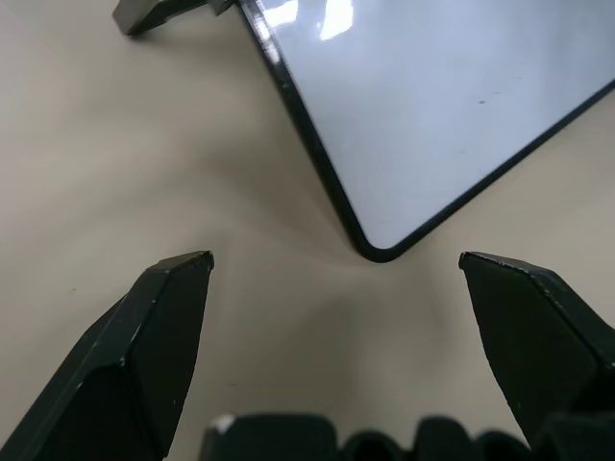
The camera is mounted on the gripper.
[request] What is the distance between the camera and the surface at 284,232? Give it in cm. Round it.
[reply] 12 cm
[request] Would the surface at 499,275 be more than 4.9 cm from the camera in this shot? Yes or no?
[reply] yes
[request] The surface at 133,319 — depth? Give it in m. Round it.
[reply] 0.06 m
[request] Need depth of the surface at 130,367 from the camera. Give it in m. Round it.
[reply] 0.06 m
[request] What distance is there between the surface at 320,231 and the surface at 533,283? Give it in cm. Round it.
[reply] 7 cm
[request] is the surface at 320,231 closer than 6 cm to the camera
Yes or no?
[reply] no
